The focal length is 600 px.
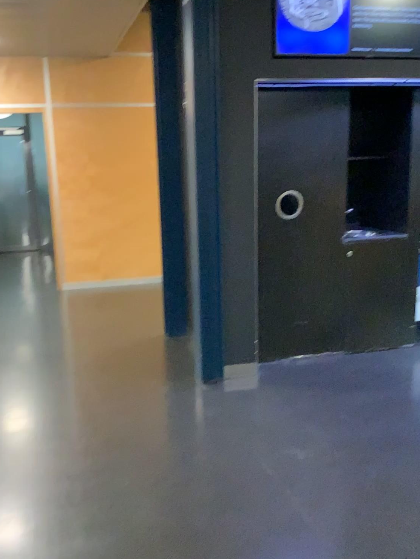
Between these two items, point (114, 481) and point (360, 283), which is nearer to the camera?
point (114, 481)

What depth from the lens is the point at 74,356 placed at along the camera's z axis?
179 inches

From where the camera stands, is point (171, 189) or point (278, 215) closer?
point (171, 189)

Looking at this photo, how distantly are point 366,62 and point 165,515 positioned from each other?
296cm

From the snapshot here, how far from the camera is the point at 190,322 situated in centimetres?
382

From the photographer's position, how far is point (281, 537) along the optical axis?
227cm

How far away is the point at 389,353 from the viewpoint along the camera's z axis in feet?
14.6

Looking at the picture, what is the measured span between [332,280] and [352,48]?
153 cm

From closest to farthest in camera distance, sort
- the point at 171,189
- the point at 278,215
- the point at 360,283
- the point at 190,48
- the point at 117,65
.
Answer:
the point at 190,48, the point at 171,189, the point at 278,215, the point at 360,283, the point at 117,65

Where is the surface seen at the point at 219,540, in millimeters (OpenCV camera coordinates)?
(35, 991, 2257)

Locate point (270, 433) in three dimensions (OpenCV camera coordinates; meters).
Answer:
(0.32, 0.82, 3.18)

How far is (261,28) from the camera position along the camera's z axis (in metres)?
3.62

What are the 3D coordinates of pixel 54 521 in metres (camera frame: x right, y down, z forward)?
(-0.63, 0.98, 2.39)

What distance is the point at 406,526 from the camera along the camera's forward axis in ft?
7.60

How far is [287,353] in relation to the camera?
14.2 ft

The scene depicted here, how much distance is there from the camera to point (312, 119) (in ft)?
13.2

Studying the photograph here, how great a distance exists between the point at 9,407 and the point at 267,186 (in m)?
2.17

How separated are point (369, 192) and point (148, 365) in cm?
220

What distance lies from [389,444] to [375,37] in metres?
2.51

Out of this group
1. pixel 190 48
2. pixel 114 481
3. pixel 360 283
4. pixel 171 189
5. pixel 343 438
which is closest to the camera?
pixel 114 481

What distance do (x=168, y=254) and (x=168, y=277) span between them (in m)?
0.14

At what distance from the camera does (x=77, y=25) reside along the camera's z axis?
468 centimetres

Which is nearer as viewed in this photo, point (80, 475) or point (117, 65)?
point (80, 475)
